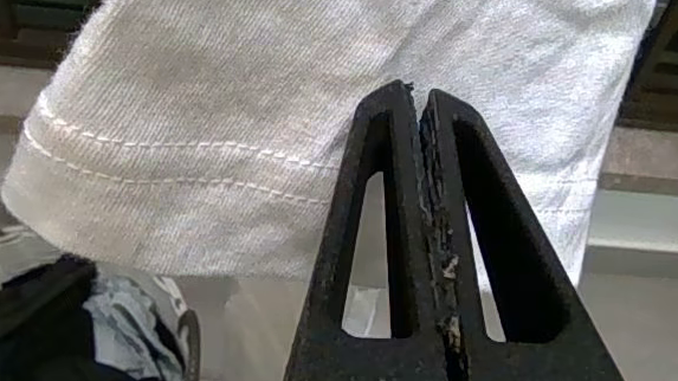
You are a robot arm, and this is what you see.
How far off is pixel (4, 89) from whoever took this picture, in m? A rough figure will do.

About 1.05 m.

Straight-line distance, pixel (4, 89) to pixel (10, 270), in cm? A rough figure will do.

About 30 cm.

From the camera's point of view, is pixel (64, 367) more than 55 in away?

No.

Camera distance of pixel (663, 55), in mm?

About 1088 mm.

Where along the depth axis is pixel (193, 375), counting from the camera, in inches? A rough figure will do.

About 28 in.

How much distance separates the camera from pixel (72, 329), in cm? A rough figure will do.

About 84 cm.

